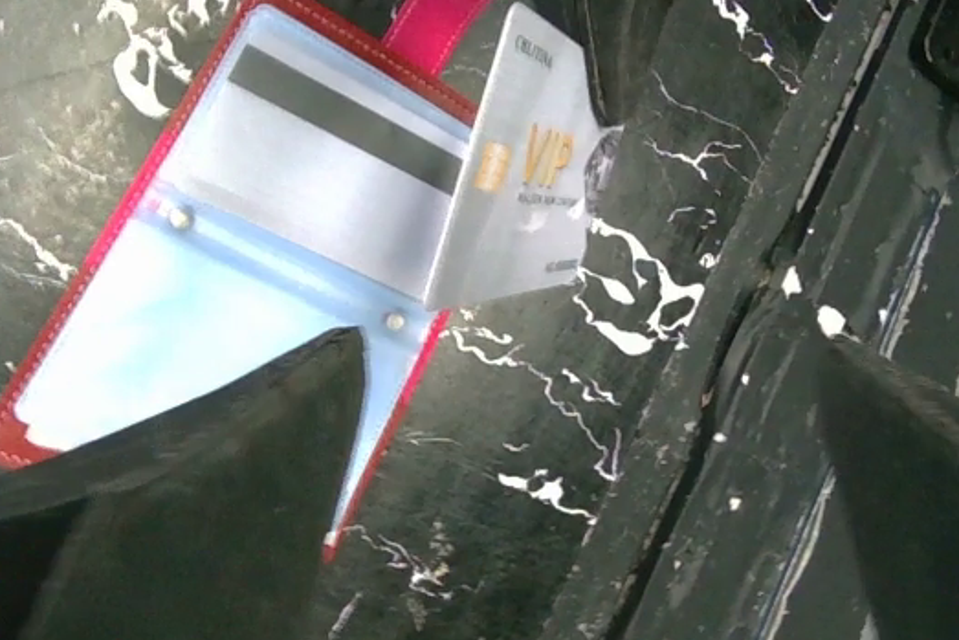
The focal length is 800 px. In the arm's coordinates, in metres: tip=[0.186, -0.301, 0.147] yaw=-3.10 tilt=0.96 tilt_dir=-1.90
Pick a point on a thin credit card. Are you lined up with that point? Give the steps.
Thin credit card: pixel (541, 149)
Where the gripper would land, going straight down: (415, 300)
Error right in the image ≈ -0.005 m, after correcting for the viewing angle (in raw pixels, the point is right of the landing spot)
Error up in the image ≈ 0.036 m
Image right, in the arm's axes = (cos(yaw), sin(yaw)) = (cos(-3.10), sin(-3.10)) = (-0.999, -0.042)
Image up, in the arm's axes = (-sin(yaw), cos(yaw)) = (0.042, -0.999)
Move = error right × image right + error up × image up = -0.005 × (-0.999, -0.042) + 0.036 × (0.042, -0.999) = (0.007, -0.036) m
Goal = tip + move = (0.186, -0.301) + (0.007, -0.036) = (0.193, -0.337) m
Length of the move = √(0.007² + (-0.036)²) = 0.037 m
Lined up (within 0.02 m)? 0.037 ≥ 0.02, so no
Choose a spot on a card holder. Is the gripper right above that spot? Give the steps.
Card holder: pixel (272, 237)
Where the gripper would land, going straight down: (415, 300)
Error right in the image ≈ -0.044 m
Error up in the image ≈ 0.020 m
Image right, in the arm's axes = (cos(yaw), sin(yaw)) = (cos(-3.10), sin(-3.10)) = (-0.999, -0.042)
Image up, in the arm's axes = (-sin(yaw), cos(yaw)) = (0.042, -0.999)
Move = error right × image right + error up × image up = -0.044 × (-0.999, -0.042) + 0.020 × (0.042, -0.999) = (0.045, -0.018) m
Goal = tip + move = (0.186, -0.301) + (0.045, -0.018) = (0.231, -0.319) m
Length of the move = √(0.045² + (-0.018)²) = 0.048 m
Lined up (within 0.02 m)? 0.048 ≥ 0.02, so no
